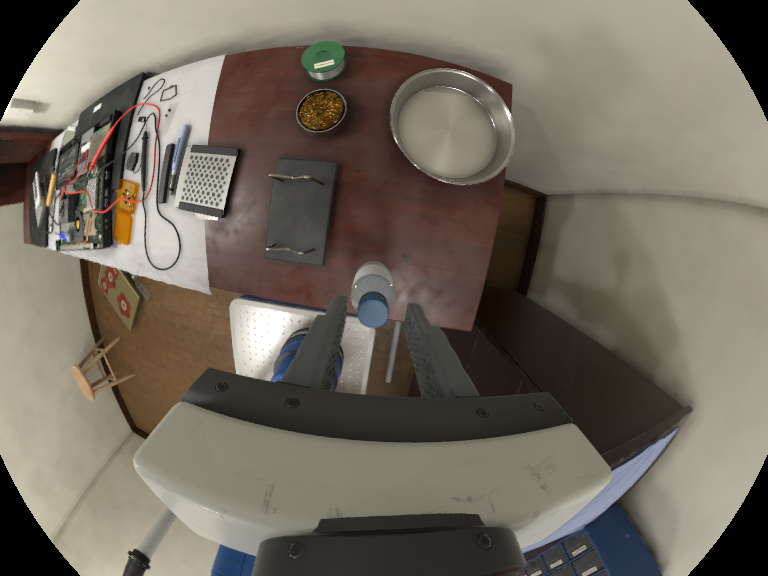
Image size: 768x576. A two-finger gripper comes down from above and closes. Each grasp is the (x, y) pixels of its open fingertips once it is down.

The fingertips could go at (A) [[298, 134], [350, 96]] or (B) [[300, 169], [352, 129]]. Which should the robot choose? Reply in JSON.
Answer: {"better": "A", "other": "slips"}

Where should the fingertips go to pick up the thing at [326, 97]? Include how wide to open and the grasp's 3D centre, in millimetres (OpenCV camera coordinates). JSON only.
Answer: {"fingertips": [[293, 130], [353, 101]], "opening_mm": 81, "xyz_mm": [-74, -210, 251]}

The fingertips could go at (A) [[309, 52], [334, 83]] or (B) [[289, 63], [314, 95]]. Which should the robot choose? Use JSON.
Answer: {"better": "A", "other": "slips"}

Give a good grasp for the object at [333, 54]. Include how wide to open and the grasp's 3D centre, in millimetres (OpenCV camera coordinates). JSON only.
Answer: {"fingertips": [[298, 73], [352, 57]], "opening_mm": 74, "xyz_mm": [-76, -288, 229]}

